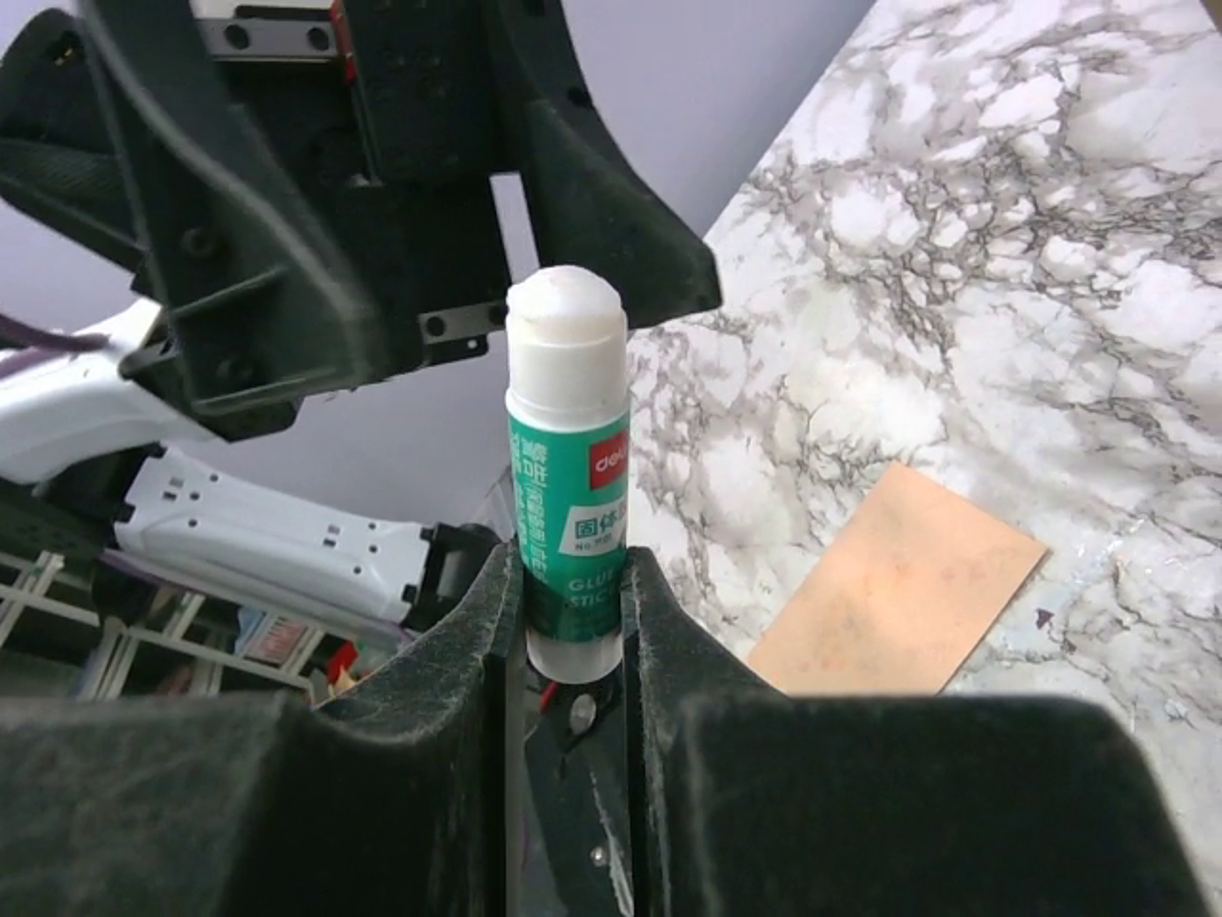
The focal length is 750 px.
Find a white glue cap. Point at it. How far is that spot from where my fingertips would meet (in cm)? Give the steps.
Where the fingertips would meet: pixel (587, 562), depth: about 14.9 cm
White glue cap: pixel (566, 323), depth: about 10.0 cm
Ahead = object depth - fingertip depth = 10.0 - 14.9 = -4.9 cm
Right of the fingertips: about -0.1 cm
Down from the fingertips: about -3.8 cm
Distance = sqrt(ahead^2 + right^2 + down^2) = sqrt((-4.9)^2 + (-0.1)^2 + (-3.8)^2) = 6.2 cm
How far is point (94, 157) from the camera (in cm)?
22.6
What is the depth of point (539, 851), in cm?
9.5
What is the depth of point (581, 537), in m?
0.120
